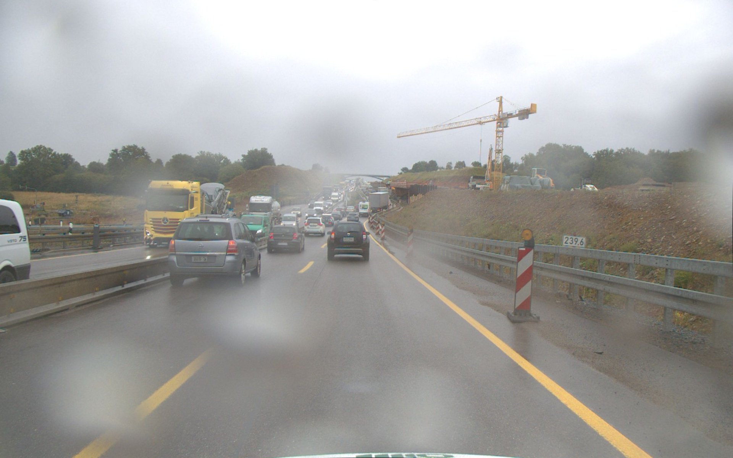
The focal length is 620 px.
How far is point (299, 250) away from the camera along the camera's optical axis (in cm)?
3098

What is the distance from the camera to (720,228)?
20682 millimetres

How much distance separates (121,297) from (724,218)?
1937 cm

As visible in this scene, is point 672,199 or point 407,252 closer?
point 672,199

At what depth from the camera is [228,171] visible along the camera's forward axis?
46.2 ft

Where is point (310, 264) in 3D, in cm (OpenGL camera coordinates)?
(-235, -143, -2334)

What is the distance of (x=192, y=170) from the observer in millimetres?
13953

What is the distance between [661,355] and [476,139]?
4545 mm

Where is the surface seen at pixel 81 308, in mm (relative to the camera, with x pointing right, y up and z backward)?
(-5156, -1408, -10921)

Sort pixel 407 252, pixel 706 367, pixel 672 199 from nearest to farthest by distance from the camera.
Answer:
pixel 706 367
pixel 672 199
pixel 407 252

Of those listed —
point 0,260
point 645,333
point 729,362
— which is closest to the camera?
point 729,362

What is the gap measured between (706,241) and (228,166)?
15.6m

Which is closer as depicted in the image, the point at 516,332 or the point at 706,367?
the point at 706,367

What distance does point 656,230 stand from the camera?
79.0ft

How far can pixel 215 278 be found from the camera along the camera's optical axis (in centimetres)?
1389

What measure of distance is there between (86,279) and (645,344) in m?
9.46

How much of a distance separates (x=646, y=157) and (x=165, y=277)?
439 inches

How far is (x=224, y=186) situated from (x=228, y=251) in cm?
141

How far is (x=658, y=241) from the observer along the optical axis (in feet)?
75.2

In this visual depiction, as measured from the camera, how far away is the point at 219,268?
13.9 m

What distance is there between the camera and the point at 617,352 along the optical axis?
776 cm

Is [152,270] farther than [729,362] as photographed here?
Yes

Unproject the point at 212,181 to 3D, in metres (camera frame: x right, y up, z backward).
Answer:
(-3.62, 0.94, -13.92)
